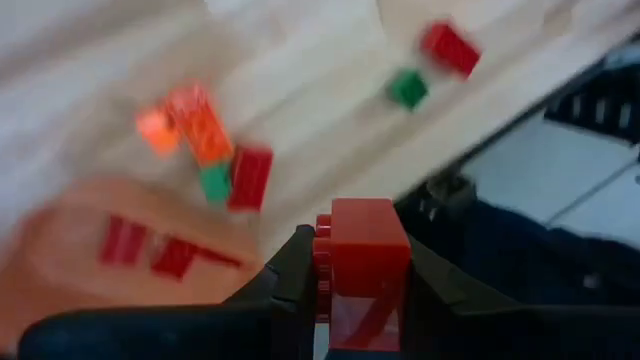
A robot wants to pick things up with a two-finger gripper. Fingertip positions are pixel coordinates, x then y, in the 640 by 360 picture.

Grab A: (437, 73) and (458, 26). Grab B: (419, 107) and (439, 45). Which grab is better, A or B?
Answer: A

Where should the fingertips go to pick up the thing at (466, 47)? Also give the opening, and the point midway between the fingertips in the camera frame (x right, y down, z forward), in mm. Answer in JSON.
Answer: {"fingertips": [[433, 73], [461, 26]], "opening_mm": 55, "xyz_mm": [134, -143, 346]}

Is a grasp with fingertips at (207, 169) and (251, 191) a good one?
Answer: No

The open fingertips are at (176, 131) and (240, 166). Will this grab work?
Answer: No

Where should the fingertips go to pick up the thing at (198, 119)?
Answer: [[185, 185], [239, 125]]

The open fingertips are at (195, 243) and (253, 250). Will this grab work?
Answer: No

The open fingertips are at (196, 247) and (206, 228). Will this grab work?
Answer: Yes

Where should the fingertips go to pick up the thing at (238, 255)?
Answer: [[211, 263], [233, 228]]

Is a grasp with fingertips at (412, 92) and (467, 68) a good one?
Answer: No

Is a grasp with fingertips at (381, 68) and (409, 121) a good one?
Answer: Yes

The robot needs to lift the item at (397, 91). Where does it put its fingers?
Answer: [[385, 106], [422, 70]]

